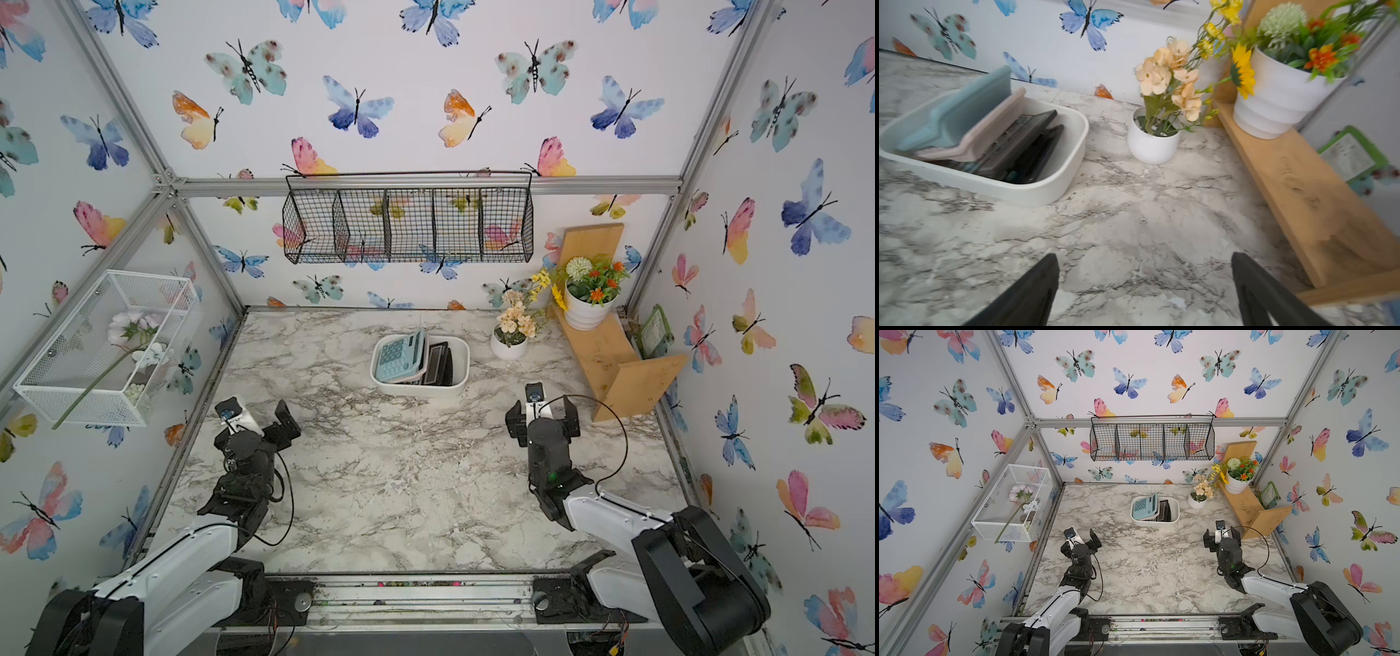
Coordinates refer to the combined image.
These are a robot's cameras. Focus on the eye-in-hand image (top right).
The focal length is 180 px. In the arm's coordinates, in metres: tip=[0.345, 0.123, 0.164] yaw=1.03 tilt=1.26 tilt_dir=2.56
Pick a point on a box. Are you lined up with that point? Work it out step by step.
Box: at (1036, 192)
Spot straight below the gripper: (1119, 315)
Gap right in the picture ≈ -0.117 m
Gap up in the picture ≈ 0.104 m
Picture right, in the arm's axes = (cos(yaw), sin(yaw)) = (cos(1.03), sin(1.03)) = (0.515, 0.857)
Picture up, in the arm's axes = (-sin(yaw), cos(yaw)) = (-0.857, 0.515)
Move = gap right × picture right + gap up × picture up = -0.117 × (0.515, 0.857) + 0.104 × (-0.857, 0.515) = (-0.149, -0.047) m
New position = tip + move = (0.345, 0.123) + (-0.149, -0.047) = (0.196, 0.076) m
Length of the move = √((-0.149)² + (-0.047)²) = 0.156 m
Lined up (within 0.02 m)? 0.156 ≥ 0.02, so no
